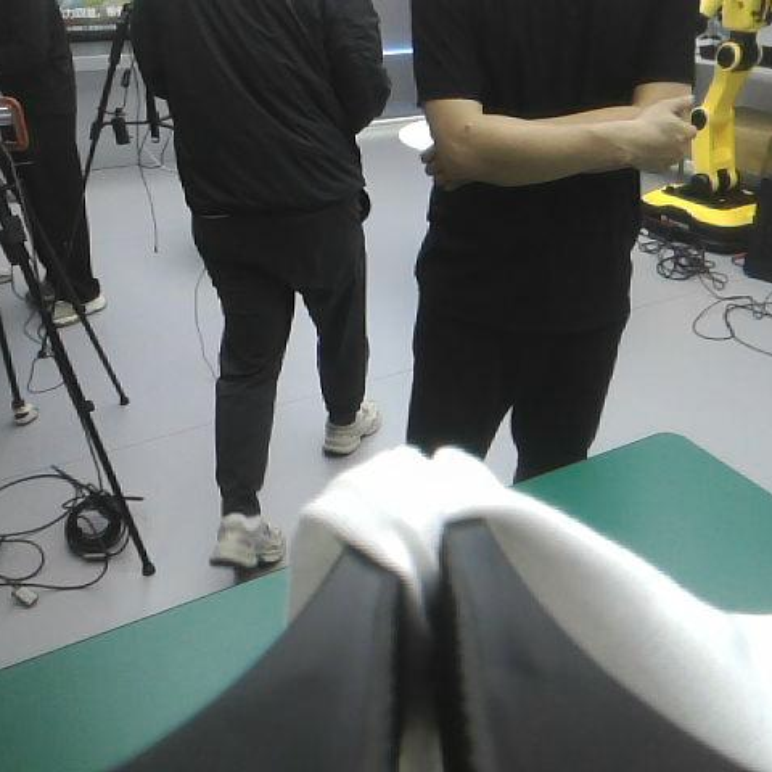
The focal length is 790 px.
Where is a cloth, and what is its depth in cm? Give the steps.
Location: (271, 84)
Endpoints: (171, 107), (383, 107)
Size in the image = 383 - 171 = 212 px
True size ≈ 42.3 cm
Depth = focal length · true size / size in the image = 790 · 42.3 / 212 = 157.6 cm
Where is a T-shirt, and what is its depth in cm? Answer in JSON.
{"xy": [534, 256], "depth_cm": 118.2}
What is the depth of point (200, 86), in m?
1.52
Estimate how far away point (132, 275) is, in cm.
374.1
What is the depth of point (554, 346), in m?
1.31
